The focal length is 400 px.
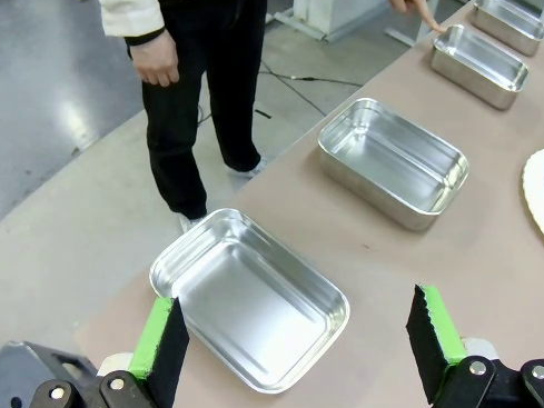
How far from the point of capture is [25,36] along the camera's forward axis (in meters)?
2.303

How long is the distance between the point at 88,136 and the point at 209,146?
2.008 ft

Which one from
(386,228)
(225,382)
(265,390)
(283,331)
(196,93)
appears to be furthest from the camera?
(196,93)

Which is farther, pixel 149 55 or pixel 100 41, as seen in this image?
pixel 100 41

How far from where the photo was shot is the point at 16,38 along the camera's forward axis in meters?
2.300

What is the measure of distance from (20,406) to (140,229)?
882 millimetres

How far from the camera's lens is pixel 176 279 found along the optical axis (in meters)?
0.436

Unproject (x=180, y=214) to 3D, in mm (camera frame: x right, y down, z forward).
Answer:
(-342, 38, 1488)

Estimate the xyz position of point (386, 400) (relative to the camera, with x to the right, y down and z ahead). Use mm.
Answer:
(121, 208, 381)

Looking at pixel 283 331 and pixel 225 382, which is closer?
pixel 225 382

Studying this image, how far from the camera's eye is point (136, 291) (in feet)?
1.468

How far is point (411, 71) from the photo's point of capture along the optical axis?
675mm

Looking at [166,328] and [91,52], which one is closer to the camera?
[166,328]

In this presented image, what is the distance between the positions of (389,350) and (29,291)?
4.713 feet

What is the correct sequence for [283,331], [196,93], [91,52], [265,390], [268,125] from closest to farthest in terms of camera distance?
[265,390] < [283,331] < [196,93] < [268,125] < [91,52]

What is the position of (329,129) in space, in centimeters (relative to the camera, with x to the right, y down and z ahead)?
(7.7, -9.9, 52.5)

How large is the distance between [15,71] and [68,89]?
54.7 centimetres

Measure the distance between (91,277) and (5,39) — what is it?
213.8cm

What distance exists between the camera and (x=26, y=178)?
163.7 centimetres

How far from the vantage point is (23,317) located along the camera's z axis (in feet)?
4.242

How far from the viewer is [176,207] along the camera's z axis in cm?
142.9

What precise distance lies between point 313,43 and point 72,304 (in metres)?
1.807

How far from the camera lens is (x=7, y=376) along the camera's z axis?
0.743m
